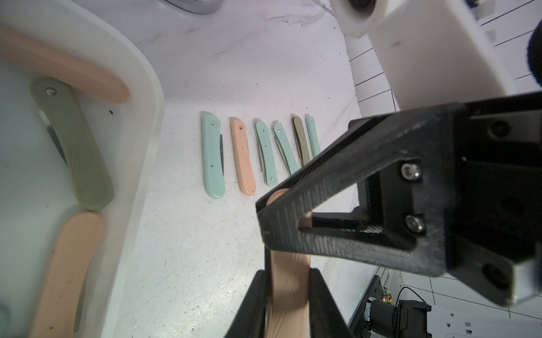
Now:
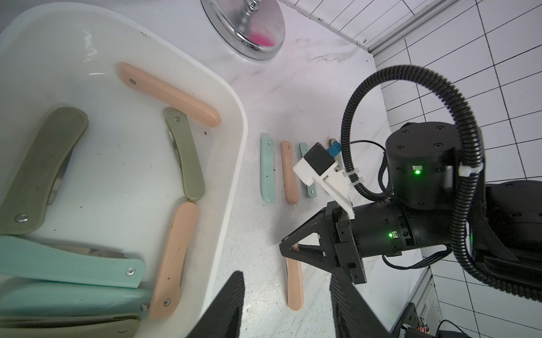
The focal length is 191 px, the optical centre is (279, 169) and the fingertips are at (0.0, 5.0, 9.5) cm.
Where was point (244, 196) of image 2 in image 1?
[181, 193]
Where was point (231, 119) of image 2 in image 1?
[141, 89]
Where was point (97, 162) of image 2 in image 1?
out of view
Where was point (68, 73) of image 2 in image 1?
out of view
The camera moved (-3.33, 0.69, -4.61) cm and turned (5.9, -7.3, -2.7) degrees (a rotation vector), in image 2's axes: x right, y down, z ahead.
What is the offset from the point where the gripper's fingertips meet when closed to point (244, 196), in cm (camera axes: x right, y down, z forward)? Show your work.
Same point in image 1: (181, 193)
Lens distortion: small
With the camera's turn undone = (181, 193) rotated by (-5.9, 7.3, 2.7) degrees = (207, 207)
Parallax in x = 207 - 244 = -37 px
Pixels from centre = 207 - 279 = -72 px
Depth = (focal length × move right - pixels from centre × move ahead) / parallax = (191 × (-3.33) - (-72) × (-4.61)) / (-37) = (-636.03 - 331.92) / (-37) = -967.95 / (-37) = 26.2 cm
Right of the camera ≈ -4.9 cm
Down from the camera ≈ 3.5 cm
Offset = (right, down, depth) - fingertips = (-4.9, 3.5, 26.2) - (0.0, 5.0, 9.5) = (-4.9, -1.5, 16.7) cm
Is that point where the fingertips would close? no
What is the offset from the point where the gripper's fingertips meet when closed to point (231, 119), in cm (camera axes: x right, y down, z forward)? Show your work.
Same point in image 1: (141, 89)
Lens distortion: small
With the camera's turn undone = (141, 89) rotated by (-5.9, 7.3, 2.7) degrees = (182, 111)
Parallax in x = 182 - 231 = -49 px
Pixels from centre = 182 - 279 = -97 px
Depth = (focal length × move right - pixels from centre × move ahead) / parallax = (191 × (-3.33) - (-97) × (-4.61)) / (-49) = (-636.03 - 447.17) / (-49) = -1083.2 / (-49) = 22.1 cm
Right of the camera ≈ -5.6 cm
Down from the camera ≈ -5.5 cm
Offset = (right, down, depth) - fingertips = (-5.6, -5.5, 22.1) - (0.0, 5.0, 9.5) = (-5.6, -10.5, 12.6) cm
Is that point where the fingertips would close? no
